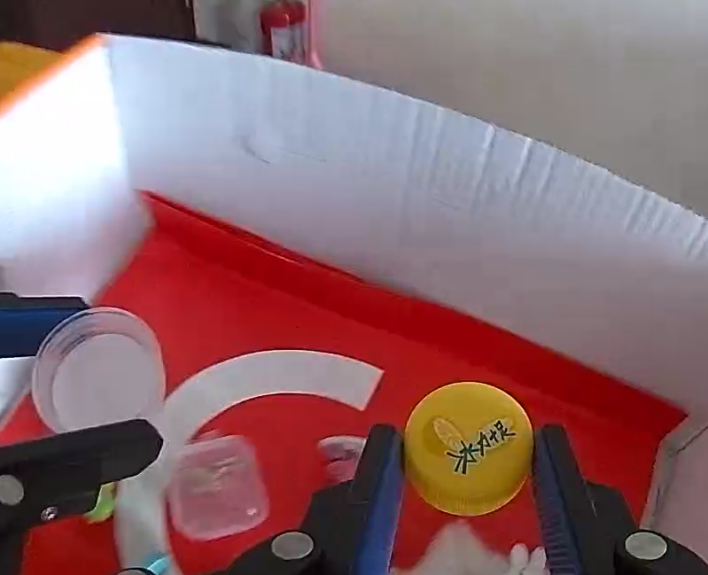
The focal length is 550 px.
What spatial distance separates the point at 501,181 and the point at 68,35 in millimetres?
1213

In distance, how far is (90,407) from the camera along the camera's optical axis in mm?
140

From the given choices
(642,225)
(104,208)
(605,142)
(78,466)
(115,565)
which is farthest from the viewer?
(605,142)

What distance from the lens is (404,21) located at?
4.133ft

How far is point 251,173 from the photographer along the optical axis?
209mm

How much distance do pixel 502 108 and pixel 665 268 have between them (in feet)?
4.143

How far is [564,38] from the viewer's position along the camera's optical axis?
1.075 meters

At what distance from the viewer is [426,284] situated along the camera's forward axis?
0.205 m

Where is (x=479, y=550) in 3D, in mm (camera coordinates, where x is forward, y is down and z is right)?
(166, 89, 40)

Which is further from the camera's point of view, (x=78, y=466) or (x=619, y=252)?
(x=619, y=252)

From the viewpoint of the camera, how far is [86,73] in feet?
0.611

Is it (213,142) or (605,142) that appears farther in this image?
(605,142)

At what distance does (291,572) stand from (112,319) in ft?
0.344

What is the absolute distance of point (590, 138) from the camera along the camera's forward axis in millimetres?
1217

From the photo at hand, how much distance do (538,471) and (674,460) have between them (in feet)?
0.429

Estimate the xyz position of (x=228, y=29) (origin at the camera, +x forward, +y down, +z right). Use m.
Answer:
(1.593, -0.815, -0.434)

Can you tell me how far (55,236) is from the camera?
207mm

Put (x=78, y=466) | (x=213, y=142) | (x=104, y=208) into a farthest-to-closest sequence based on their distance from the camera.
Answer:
(x=104, y=208) > (x=213, y=142) > (x=78, y=466)

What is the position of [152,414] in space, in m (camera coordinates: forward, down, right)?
(0.141, 0.034, -0.056)

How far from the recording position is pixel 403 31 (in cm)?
128.3

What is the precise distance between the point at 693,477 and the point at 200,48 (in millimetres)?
242

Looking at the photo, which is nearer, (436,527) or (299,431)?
(436,527)

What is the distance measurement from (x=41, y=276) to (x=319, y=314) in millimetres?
125
